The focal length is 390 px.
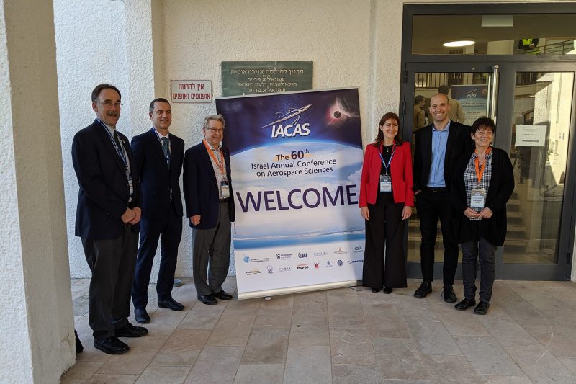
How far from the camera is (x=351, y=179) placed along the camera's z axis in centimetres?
393

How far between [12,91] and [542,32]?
467 cm

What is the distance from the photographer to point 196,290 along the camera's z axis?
3.65 metres

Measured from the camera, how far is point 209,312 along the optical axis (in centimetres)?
343

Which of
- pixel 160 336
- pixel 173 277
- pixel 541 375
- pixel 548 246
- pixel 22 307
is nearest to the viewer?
pixel 22 307

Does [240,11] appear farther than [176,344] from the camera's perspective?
Yes

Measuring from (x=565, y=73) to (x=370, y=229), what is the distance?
264 cm

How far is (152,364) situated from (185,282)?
66.2 inches

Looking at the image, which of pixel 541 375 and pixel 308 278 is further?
pixel 308 278

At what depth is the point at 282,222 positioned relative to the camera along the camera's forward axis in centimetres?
379

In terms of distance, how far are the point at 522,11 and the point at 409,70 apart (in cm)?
127

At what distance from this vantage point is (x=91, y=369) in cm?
254

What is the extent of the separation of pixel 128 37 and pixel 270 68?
148 centimetres

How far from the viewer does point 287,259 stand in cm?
379

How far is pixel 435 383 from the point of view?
92.2 inches

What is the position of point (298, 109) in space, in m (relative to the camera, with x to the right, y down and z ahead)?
(0.10, -0.82, 3.85)

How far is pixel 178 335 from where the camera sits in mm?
2998

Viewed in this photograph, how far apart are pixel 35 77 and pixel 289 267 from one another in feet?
8.39

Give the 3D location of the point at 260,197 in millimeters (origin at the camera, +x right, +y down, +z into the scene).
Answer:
(-269, 56, 3760)

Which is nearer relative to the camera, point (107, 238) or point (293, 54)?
point (107, 238)

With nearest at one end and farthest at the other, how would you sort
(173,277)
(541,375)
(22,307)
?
(22,307)
(541,375)
(173,277)

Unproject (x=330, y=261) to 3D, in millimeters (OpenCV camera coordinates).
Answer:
(422, 699, 3879)

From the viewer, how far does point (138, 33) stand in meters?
3.95
